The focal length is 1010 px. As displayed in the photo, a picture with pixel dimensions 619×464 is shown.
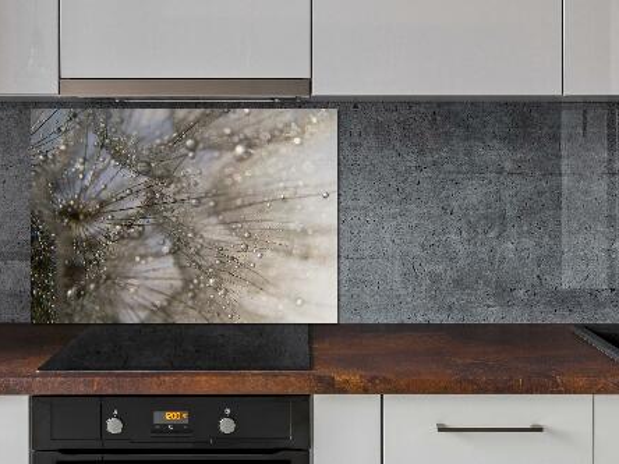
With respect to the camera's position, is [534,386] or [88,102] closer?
[534,386]

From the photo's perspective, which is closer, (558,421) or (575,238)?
(558,421)

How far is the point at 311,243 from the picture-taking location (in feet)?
8.13

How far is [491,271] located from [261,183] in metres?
0.61

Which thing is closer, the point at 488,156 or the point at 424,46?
the point at 424,46

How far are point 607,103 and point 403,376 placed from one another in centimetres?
102

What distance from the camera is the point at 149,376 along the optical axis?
1.83 meters

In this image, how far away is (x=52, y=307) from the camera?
250 cm

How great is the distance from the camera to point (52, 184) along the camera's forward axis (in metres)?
2.48

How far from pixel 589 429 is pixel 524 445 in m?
0.12

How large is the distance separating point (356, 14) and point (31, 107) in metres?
0.87

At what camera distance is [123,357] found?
6.64ft

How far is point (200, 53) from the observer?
6.92ft

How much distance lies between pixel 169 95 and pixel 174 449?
2.41ft

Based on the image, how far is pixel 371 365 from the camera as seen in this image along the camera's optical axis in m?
1.93

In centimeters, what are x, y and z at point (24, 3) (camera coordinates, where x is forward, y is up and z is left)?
(212, 48, 60)

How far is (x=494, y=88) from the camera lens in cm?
211

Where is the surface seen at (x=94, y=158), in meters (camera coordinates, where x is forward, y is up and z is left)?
(2.47, 0.18, 0.53)

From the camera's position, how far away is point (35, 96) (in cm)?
216

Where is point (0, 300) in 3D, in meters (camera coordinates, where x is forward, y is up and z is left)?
(2.52, -0.17, 0.77)

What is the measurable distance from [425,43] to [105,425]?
1000 millimetres
